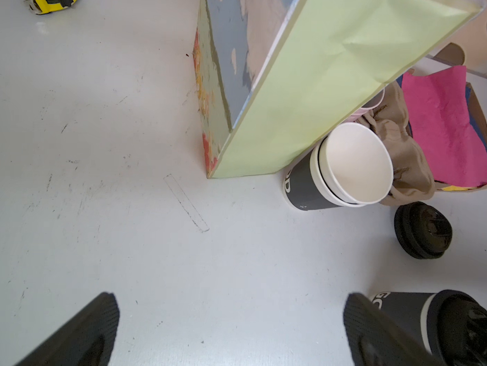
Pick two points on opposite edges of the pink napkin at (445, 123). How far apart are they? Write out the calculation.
Actual span ~ 20.5 cm
Edges: (430, 74), (466, 186)
Span in the image = sqrt((466 - 430)**2 + (186 - 74)**2) = 118 px
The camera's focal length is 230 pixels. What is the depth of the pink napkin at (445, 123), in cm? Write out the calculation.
Depth = focal length * actual span / span in the image = 230 * 20.5 / 118 = 40.0 cm
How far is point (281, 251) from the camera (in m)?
0.332
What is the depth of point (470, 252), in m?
0.421
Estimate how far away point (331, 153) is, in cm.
27.4
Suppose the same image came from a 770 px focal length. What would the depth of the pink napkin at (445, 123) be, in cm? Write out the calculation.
Depth = focal length * actual span / span in the image = 770 * 20.5 / 118 = 133.8 cm
